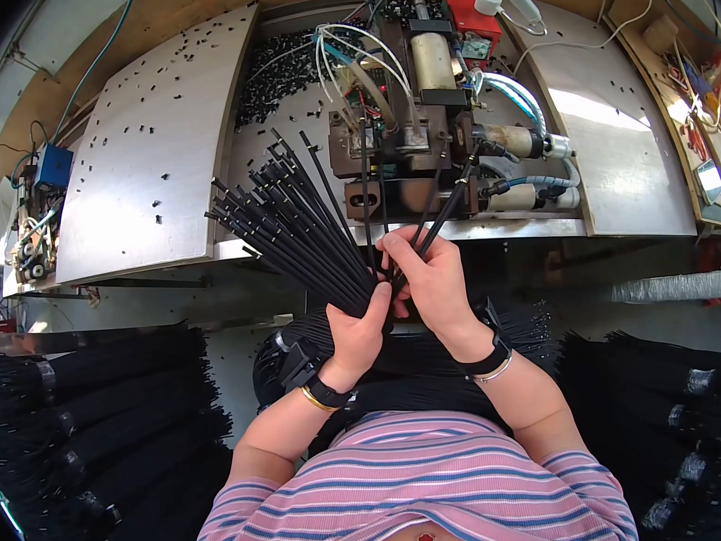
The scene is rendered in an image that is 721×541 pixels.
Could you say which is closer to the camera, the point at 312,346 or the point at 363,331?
the point at 363,331

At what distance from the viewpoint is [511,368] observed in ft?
0.90

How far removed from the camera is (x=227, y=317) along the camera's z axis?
42.01 inches

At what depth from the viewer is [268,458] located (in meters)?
0.30

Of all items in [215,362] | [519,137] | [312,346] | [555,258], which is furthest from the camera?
[215,362]

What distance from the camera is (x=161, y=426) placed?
0.50m

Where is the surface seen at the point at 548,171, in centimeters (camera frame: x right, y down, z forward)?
(32.5, -17.5, 39.9)

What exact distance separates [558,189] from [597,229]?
0.12 m

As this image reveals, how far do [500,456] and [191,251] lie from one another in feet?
1.38

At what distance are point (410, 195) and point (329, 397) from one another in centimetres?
24.8

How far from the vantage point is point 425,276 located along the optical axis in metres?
0.26

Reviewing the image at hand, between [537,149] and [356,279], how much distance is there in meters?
0.25

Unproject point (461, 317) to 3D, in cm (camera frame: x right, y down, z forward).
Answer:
(9.8, 4.6, 26.5)

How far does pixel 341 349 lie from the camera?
12.43 inches

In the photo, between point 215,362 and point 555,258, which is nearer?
point 555,258

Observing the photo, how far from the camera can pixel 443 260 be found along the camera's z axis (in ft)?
0.88

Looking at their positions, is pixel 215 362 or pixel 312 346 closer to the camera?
pixel 312 346

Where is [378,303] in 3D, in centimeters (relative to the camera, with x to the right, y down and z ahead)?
(1.8, 3.3, 28.7)

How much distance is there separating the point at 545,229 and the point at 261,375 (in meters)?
0.59

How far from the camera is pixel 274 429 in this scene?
31.9 cm

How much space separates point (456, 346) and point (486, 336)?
33mm

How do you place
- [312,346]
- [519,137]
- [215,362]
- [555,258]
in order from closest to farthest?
[519,137]
[312,346]
[555,258]
[215,362]

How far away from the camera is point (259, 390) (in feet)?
1.92
